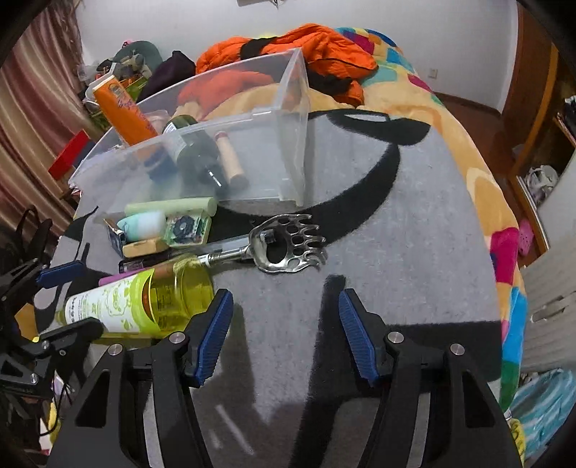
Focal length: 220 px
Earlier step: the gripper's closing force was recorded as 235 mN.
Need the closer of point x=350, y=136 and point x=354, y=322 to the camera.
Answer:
Point x=354, y=322.
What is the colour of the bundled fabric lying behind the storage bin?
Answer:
The bundled fabric is orange with some black parts.
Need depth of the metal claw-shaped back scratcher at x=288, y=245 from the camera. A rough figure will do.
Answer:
Around 14 cm.
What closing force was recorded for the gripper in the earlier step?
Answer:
The recorded closing force was 235 mN.
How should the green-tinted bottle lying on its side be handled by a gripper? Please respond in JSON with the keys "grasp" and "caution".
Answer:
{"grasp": "Close the jaws gently around the sides of the body", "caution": "Avoid excessive force and keep clear of the neighbouring items"}
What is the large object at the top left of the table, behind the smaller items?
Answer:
A clear plastic storage bin
